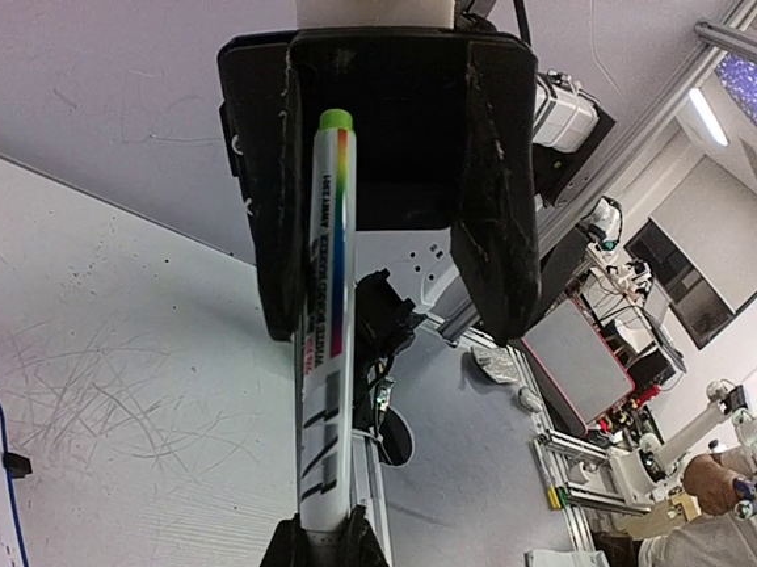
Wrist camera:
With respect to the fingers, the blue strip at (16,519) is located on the left.
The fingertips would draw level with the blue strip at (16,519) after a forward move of 10 centimeters.
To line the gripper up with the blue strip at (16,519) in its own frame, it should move 23 centimeters to the left and 17 centimeters down.
